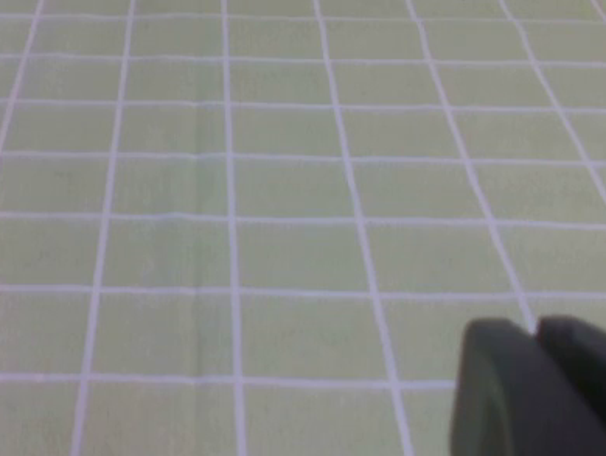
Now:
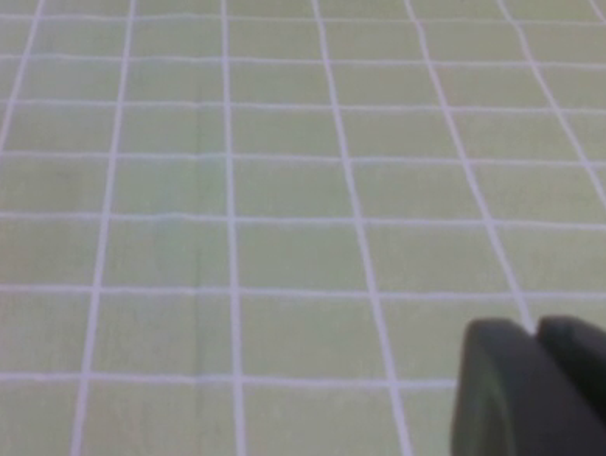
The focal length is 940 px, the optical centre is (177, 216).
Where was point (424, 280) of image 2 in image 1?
[426, 280]
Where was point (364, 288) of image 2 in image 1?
[365, 288]
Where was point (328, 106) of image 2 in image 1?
[329, 105]
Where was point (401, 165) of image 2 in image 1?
[402, 165]
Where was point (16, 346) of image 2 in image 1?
[15, 346]
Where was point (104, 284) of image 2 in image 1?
[104, 284]
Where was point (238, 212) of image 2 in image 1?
[239, 212]
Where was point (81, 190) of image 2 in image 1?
[81, 190]
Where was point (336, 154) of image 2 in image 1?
[337, 154]
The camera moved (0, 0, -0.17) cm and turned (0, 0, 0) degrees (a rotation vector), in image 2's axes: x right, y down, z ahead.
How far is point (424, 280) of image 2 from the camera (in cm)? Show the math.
In image 1: (426, 280)
Lens distortion: small
Corrected for the turn = (426, 280) rotated by (0, 0, 0) degrees = (426, 280)
Shift in x = 426 - 424 = 2 px, too small to triangulate
Depth ≈ 36.6 cm
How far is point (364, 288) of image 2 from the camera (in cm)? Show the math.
In image 1: (365, 288)
Lens distortion: small
Corrected for the turn = (365, 288) rotated by (0, 0, 0) degrees = (365, 288)
Shift in x = 365 - 364 = 1 px, too small to triangulate
Depth ≈ 36.2 cm
